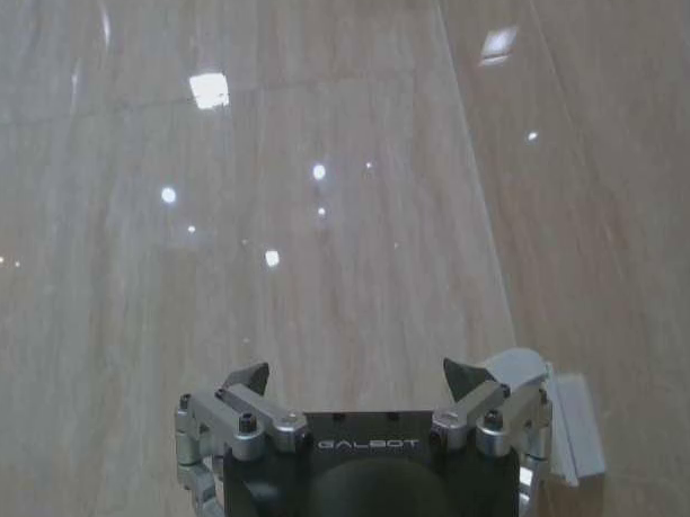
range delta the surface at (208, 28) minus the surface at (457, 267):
17.6 cm
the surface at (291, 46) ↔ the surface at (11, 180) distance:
59.1 cm
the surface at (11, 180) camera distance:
69.9 cm
